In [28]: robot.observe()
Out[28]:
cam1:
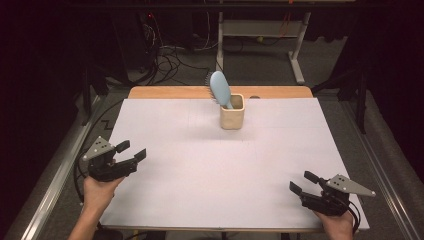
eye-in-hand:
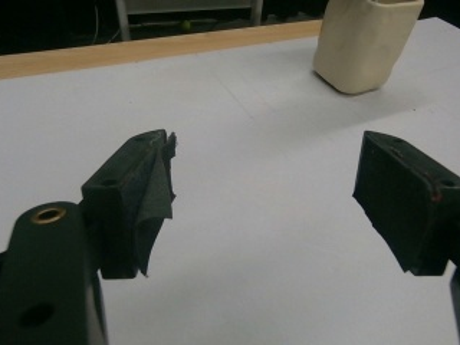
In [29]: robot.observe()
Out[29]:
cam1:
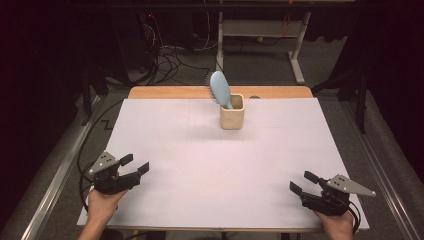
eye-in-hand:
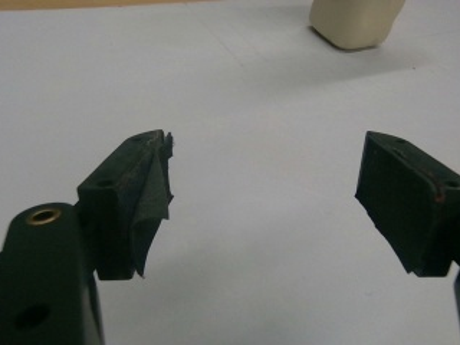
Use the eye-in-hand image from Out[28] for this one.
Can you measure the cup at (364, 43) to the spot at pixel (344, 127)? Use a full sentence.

Measured point to point, the cup at (364, 43) and the spot at pixel (344, 127) are 9.1 cm apart.

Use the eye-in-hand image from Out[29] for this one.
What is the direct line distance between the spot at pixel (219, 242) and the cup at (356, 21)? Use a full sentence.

The Euclidean distance from the spot at pixel (219, 242) to the cup at (356, 21) measures 28.9 cm.

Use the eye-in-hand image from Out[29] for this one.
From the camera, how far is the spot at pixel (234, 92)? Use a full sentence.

Along the camera's viewing axis, the spot at pixel (234, 92) is 28.2 cm out.

